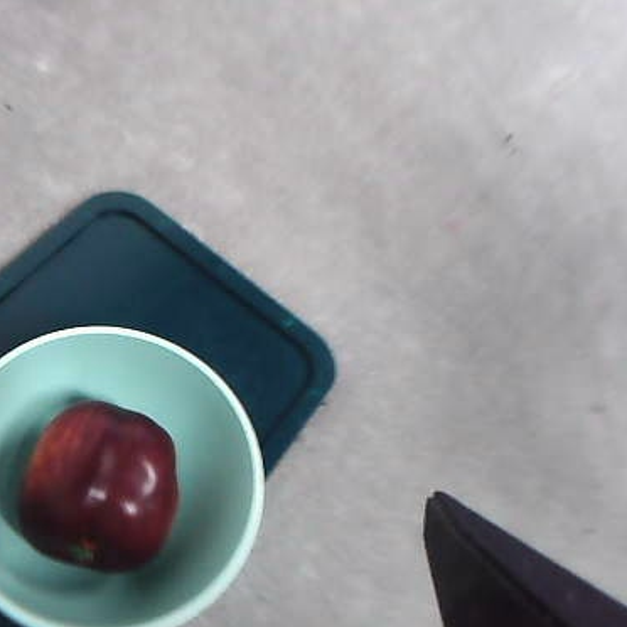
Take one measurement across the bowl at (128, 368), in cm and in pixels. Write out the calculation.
True size ≈ 12.2 cm
Edges: (28, 343), (180, 625)
Size in pixels = √((180 − 28)² + (625 − 343)²) = 320 px
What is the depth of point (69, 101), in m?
0.444
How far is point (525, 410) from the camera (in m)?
0.424
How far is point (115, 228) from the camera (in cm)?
40.7
